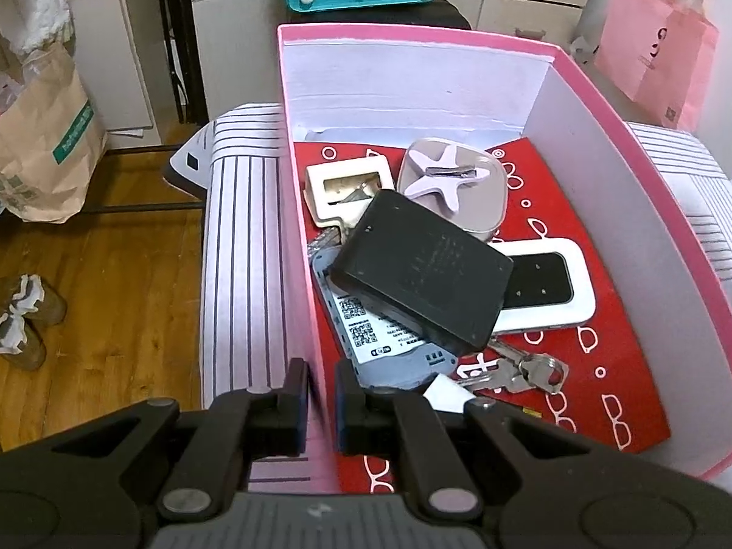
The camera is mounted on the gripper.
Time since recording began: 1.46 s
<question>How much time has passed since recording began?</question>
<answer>1.46 s</answer>
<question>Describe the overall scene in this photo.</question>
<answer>A black two-fingered gripper reaches towards an open box with a pink rim, which holds keys, a hard drive and several other small items on a red lining with white glasses drawings. The box rests on a striped surface in a room with a wooden floor. Paper bags and pale furniture can be seen in the background.</answer>
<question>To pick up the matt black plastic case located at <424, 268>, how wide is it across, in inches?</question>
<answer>About 3.6 in</answer>
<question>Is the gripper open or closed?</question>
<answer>The gripper is open, with a gap between its fingers.</answer>
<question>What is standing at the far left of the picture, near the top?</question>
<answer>A brown paper bag</answer>
